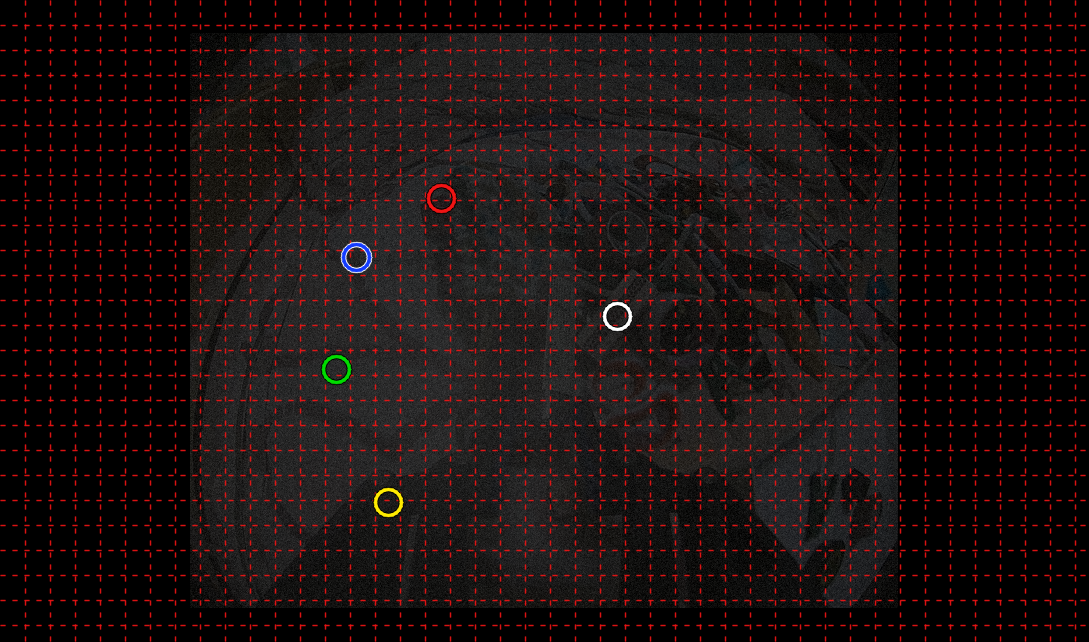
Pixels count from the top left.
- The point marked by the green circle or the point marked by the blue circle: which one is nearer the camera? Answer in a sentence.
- The point marked by the green circle is closer.
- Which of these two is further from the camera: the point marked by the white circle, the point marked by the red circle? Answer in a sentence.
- It would be the point marked by the red circle.
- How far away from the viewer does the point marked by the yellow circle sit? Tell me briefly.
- 5.7 cm.
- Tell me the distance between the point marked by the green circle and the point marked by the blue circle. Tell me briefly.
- Just about 11.0 cm.
